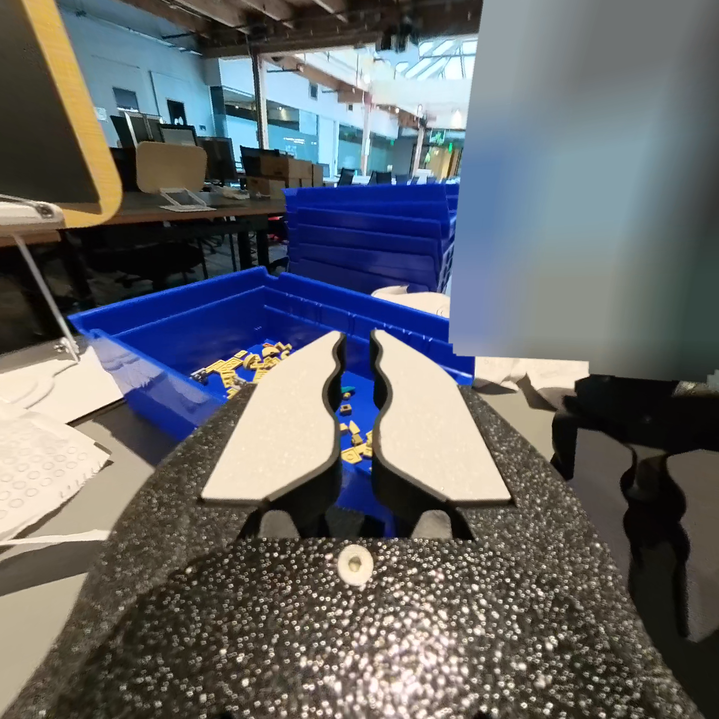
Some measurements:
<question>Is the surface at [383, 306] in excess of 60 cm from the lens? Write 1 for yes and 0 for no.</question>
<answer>0</answer>
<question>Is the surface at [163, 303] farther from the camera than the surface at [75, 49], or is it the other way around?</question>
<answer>the surface at [75, 49]</answer>
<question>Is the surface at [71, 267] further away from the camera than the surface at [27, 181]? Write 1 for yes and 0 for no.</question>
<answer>1</answer>
